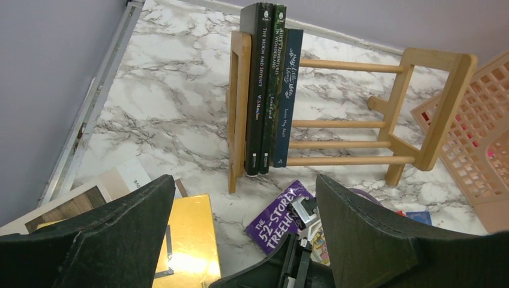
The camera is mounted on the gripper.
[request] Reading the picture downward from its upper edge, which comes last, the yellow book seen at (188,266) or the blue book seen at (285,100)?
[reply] the yellow book
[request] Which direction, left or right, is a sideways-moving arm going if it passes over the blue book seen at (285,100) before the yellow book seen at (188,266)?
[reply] left
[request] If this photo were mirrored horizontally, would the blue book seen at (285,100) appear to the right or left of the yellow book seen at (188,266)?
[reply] left
